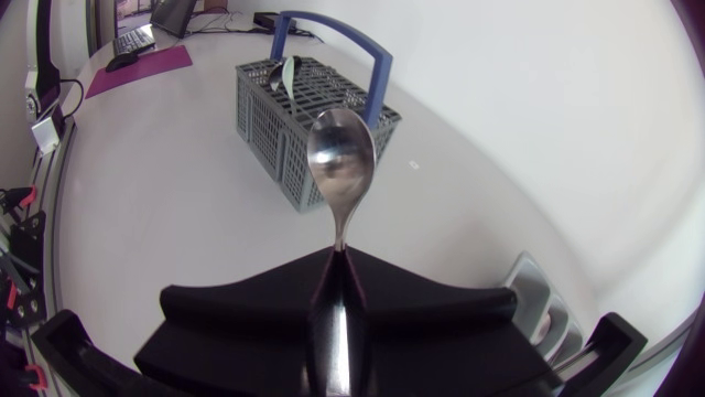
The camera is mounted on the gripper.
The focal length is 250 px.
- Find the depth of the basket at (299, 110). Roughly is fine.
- 27 centimetres
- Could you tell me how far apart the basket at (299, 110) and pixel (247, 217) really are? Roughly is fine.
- 15 centimetres
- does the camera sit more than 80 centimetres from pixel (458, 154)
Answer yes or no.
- no
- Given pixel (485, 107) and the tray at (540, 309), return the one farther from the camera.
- pixel (485, 107)
